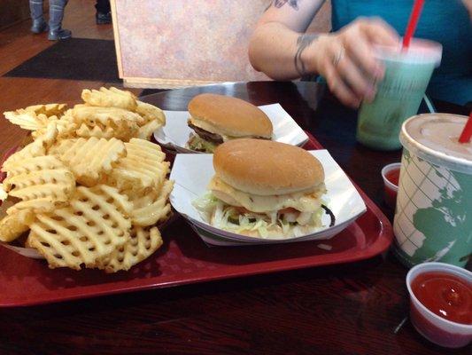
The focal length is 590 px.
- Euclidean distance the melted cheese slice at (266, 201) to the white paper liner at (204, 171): 98 millimetres
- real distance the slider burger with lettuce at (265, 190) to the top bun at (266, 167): 21 millimetres
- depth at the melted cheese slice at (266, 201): 558 millimetres
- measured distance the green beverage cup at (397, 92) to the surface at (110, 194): 335 millimetres
